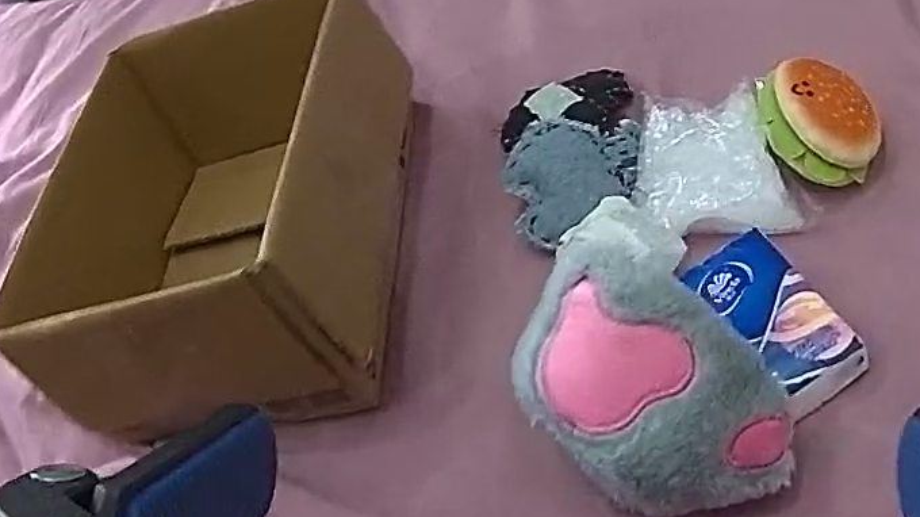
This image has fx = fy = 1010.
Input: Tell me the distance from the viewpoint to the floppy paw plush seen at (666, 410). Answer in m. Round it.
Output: 0.29 metres.
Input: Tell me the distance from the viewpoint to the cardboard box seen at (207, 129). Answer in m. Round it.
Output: 0.53 metres.
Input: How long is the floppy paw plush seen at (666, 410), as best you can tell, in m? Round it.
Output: 0.10 metres.
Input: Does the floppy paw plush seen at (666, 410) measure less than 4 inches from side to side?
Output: Yes.
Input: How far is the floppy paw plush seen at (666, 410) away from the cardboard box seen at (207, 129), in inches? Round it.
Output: 14 inches.
